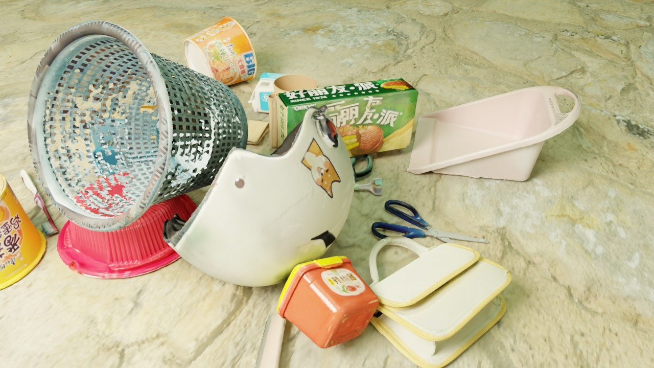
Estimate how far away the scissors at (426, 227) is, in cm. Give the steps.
Edges: (373, 234), (489, 242)
Actual span parallel to the image plane: about 16.9 cm
Apparent span = sqrt((489 - 373)^2 + (242 - 234)^2) = 116 px
Focal length: about 470 px
Distance = focal length * actual span / apparent span = 470 * 16.9 / 116 = 68.5 cm
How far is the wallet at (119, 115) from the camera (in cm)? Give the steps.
Edges: (103, 116), (157, 107)
Actual span parallel to the image plane: about 10.6 cm
Apparent span = sqrt((157 - 103)^2 + (116 - 107)^2) = 55 px
Distance = focal length * actual span / apparent span = 470 * 10.6 / 55 = 90.6 cm
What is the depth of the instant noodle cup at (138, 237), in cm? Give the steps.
Edges: (57, 240), (195, 208)
Actual span parallel to the image plane: about 19.8 cm
Apparent span = sqrt((195 - 57)^2 + (240 - 208)^2) = 142 px
Distance = focal length * actual span / apparent span = 470 * 19.8 / 142 = 65.5 cm
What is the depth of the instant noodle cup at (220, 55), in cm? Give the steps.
Edges: (183, 51), (254, 51)
Actual span parallel to the image plane: about 16.0 cm
Apparent span = 254 - 183 = 71 px
Distance = focal length * actual span / apparent span = 470 * 16.0 / 71 = 105.9 cm
